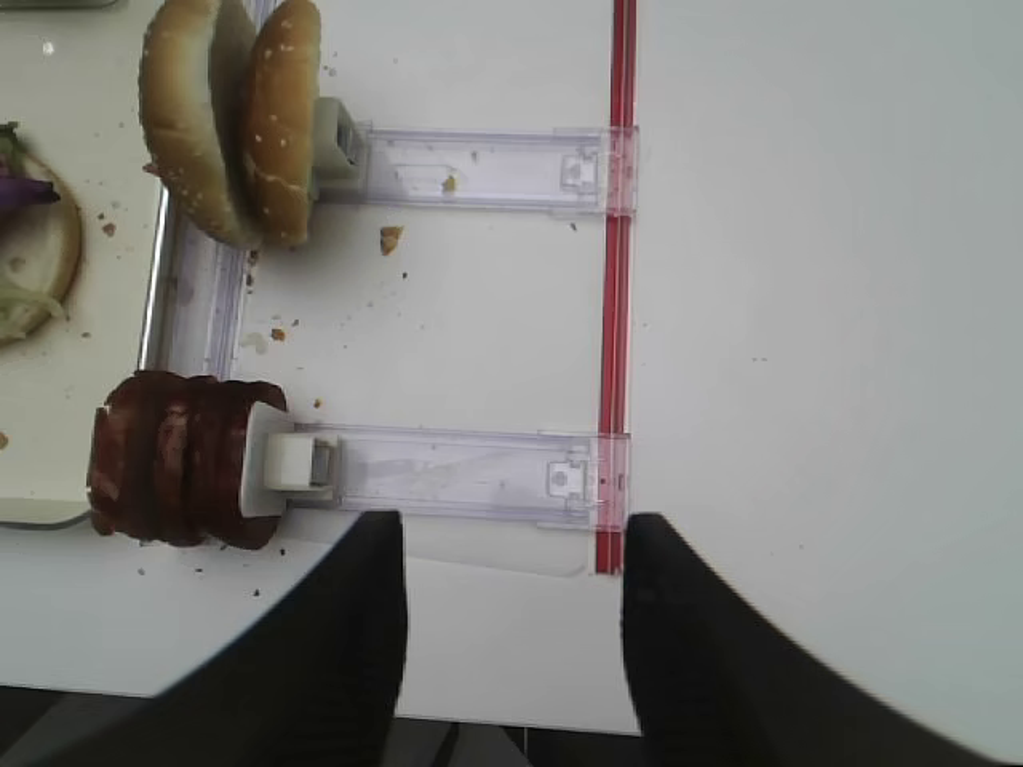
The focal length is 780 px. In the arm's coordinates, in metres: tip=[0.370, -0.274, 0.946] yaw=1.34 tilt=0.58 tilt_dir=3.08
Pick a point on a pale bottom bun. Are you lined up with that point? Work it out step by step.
Pale bottom bun: at (40, 235)
Going straight down, the gripper lands at: (563, 535)
Gap right in the picture ≈ -0.212 m
Gap up in the picture ≈ 0.118 m
Picture right, in the arm's axes = (cos(yaw), sin(yaw)) = (cos(1.34), sin(1.34)) = (0.229, 0.973)
Picture up, in the arm's axes = (-sin(yaw), cos(yaw)) = (-0.973, 0.229)
Move = gap right * picture right + gap up * picture up = -0.212 * (0.229, 0.973) + 0.118 * (-0.973, 0.229) = (-0.163, -0.179) m
Goal = tip + move = (0.370, -0.274) + (-0.163, -0.179) = (0.207, -0.453) m
Distance to move = sqrt((-0.163)^2 + (-0.179)^2) = 0.242 m
Lined up (within 0.02 m)? 0.242 >= 0.02, so no
